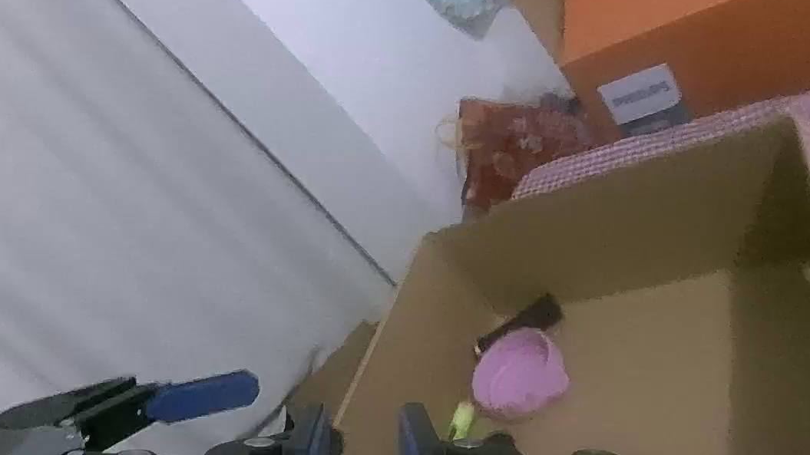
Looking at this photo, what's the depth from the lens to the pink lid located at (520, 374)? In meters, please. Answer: 0.413
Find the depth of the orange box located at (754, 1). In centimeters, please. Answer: 45.1
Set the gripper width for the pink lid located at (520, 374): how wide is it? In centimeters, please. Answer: 7.2
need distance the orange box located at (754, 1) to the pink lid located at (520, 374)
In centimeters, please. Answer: 47.5
